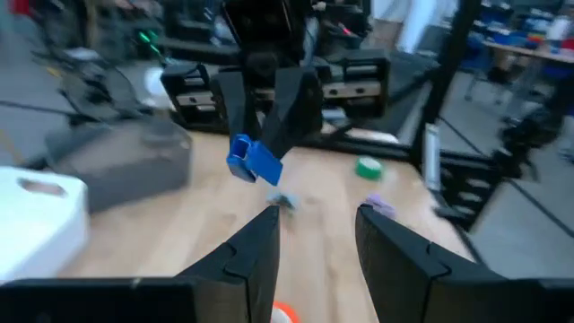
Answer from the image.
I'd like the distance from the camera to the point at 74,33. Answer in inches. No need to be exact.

148 in

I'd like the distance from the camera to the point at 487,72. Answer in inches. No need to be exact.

188 in

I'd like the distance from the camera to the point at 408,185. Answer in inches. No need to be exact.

24 in

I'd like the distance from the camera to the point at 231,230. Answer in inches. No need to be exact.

17 in

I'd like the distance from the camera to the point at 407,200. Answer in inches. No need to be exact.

22 in

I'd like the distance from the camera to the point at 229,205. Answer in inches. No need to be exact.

19 in

